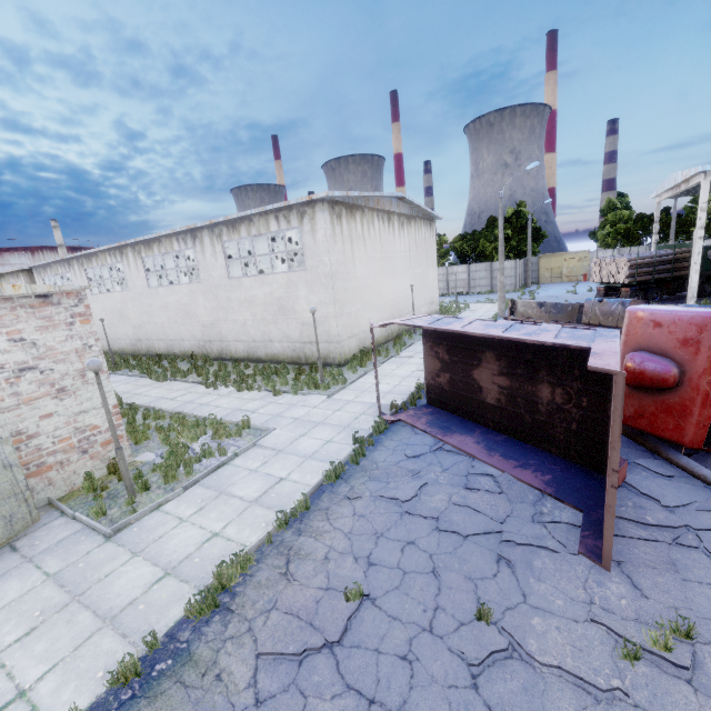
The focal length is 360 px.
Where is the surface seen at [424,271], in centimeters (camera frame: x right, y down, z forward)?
(545, -659, 2792)

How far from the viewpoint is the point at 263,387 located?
1612 cm

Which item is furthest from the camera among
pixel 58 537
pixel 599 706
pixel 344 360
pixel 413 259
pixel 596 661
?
pixel 413 259

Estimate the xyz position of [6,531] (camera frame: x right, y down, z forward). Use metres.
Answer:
(-7.04, 3.55, 7.16)

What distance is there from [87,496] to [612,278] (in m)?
31.3

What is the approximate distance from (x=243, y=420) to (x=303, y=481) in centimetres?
425

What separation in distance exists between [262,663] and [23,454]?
7.74m

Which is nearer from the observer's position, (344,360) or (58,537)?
(58,537)

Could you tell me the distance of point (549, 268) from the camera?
1896 inches

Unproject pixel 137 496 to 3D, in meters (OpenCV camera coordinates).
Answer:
(-5.29, 3.40, 8.61)

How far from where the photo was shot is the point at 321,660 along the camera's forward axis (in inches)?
178

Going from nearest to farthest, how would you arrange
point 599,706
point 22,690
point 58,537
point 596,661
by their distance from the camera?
point 599,706 → point 596,661 → point 22,690 → point 58,537

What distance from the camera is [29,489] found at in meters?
7.62

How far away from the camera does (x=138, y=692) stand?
14.4 feet

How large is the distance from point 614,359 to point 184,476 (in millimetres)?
9489

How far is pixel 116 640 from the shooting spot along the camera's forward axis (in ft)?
16.6

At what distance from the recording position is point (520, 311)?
14070 mm

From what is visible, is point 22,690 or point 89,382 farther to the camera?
point 89,382

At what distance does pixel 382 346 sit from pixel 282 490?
47.4ft

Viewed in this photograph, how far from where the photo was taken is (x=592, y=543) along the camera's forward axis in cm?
567

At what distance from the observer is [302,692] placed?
4195 mm

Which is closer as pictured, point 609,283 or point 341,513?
point 341,513

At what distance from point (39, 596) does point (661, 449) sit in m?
12.3
